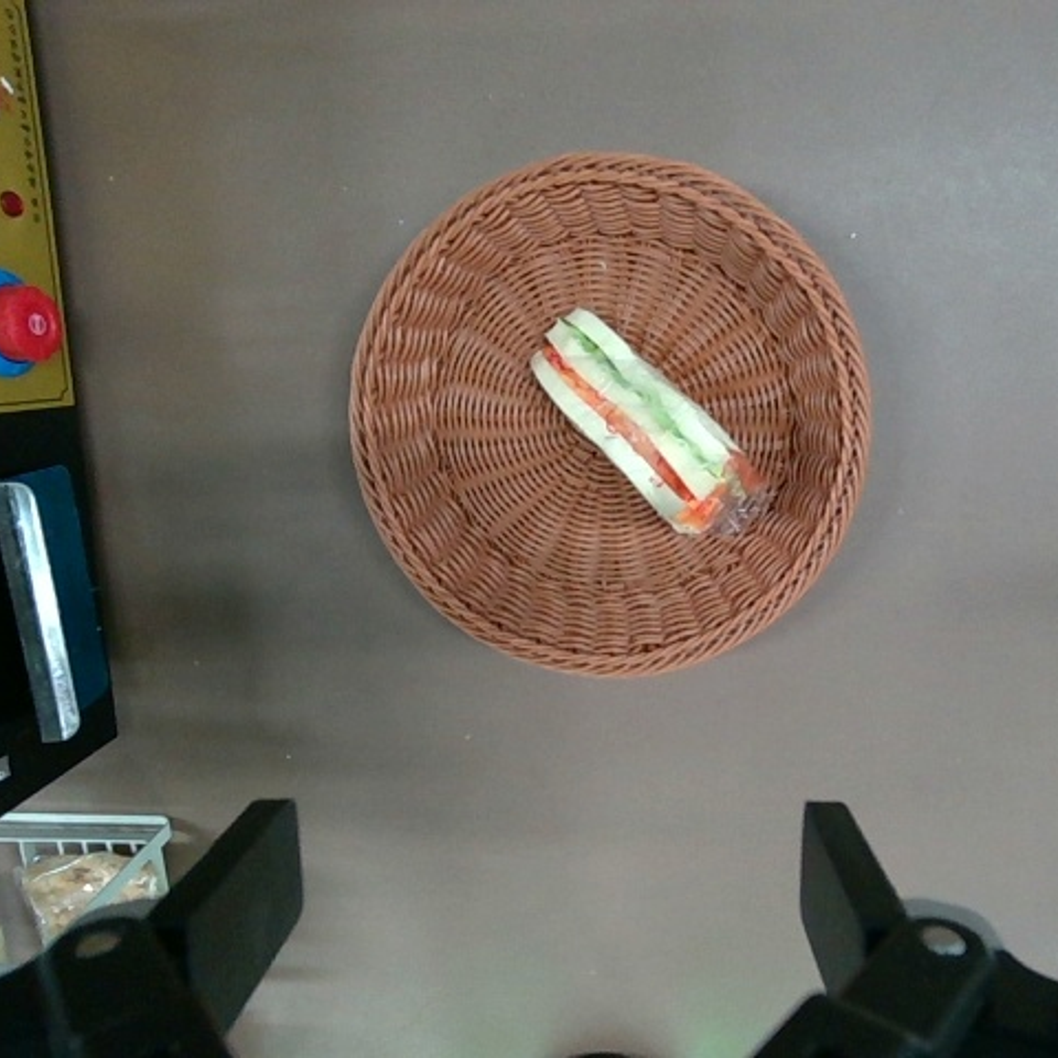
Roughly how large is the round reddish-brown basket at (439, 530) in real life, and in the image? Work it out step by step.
Real span ≈ 29.2 cm
Opposite edges: (609, 155), (609, 675)
Span in pixels = 675 − 155 = 520 px
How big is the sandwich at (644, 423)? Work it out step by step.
Real span ≈ 16.2 cm
Opposite edges: (552, 326), (740, 524)
Span in pixels = √((740 − 552)² + (524 − 326)²) = 273 px
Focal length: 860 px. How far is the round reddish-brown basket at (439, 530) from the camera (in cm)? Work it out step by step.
Depth = focal length × real span ÷ span in pixels = 860 × 29.2 ÷ 520 = 48.3 cm
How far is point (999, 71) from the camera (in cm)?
46.3
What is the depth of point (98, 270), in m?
0.532
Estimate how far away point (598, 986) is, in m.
0.650
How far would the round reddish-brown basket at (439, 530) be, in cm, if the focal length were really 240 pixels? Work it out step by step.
Depth = focal length × real span ÷ span in pixels = 240 × 29.2 ÷ 520 = 13.5 cm
